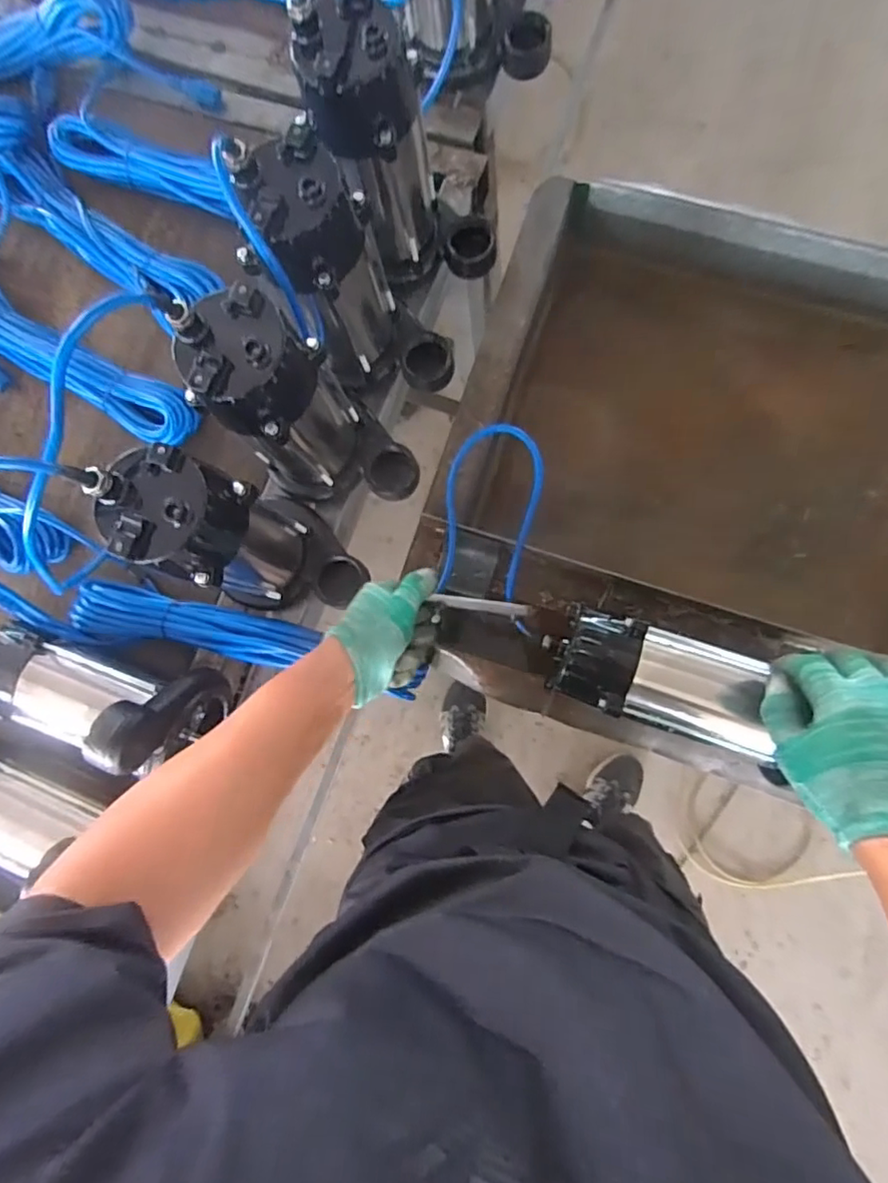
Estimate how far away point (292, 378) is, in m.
0.456
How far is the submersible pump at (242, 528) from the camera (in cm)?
50.8
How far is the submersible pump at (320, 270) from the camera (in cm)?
51.9
